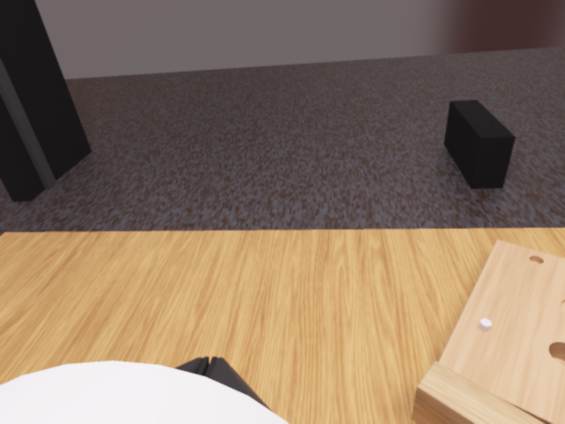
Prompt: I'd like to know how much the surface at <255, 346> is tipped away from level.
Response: Approx. 0°.

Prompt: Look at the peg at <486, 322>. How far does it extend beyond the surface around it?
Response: Approx. 0.3 inches.

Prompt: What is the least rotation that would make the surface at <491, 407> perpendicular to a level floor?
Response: Approx. 90°.

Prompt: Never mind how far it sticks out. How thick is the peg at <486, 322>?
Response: Approx. 0.3 inches.

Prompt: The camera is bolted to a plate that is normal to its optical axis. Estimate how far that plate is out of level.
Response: Approx. 58°.

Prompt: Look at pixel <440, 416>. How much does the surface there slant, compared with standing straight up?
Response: Approx. 0°.

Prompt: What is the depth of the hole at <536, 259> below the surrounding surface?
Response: Approx. 0.3 inches.

